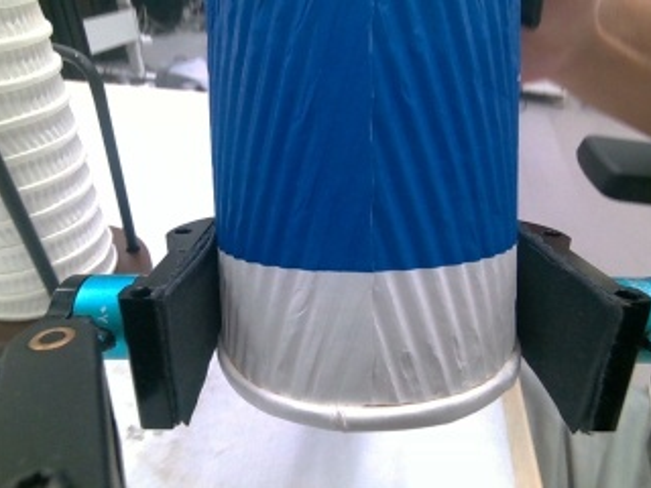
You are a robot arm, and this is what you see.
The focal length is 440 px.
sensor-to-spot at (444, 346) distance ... 7 centimeters
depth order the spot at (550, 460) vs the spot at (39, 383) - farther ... the spot at (550, 460)
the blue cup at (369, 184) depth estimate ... 6 centimeters
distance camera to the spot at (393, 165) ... 6 centimeters
